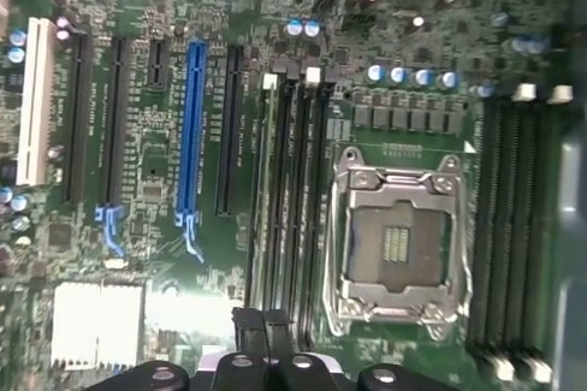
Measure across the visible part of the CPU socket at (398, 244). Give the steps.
Actual size: about 8.4 cm
Edges: (395, 322), (402, 169)
Size in pixels = sqrt((402 - 395)^2 + (322 - 169)^2) = 153 px
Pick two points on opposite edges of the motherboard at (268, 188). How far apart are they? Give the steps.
Actual size: about 30.4 cm
Edges: (0, 190), (555, 186)
Size in pixels = sqrt((555 - 0)^2 + (190 - 186)^2) = 555 px
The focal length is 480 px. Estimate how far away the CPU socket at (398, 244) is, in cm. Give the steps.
Depth = focal length * actual size / size in pixels = 480 * 8.4 / 153 = 26.4 cm
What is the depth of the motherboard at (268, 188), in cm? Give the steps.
Depth = focal length * actual size / size in pixels = 480 * 30.4 / 555 = 26.3 cm
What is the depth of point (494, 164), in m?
0.26
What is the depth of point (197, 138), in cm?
25.2
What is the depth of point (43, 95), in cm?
24.5
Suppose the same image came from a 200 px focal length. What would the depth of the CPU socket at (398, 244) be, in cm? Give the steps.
Depth = focal length * actual size / size in pixels = 200 * 8.4 / 153 = 11.0 cm
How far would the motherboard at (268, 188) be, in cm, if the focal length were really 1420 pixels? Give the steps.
Depth = focal length * actual size / size in pixels = 1420 * 30.4 / 555 = 77.8 cm
